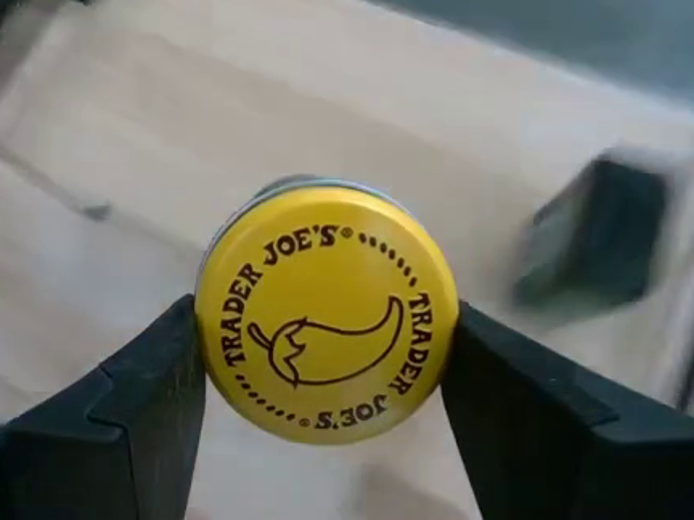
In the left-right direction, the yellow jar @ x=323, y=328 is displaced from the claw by 2mm to the left.
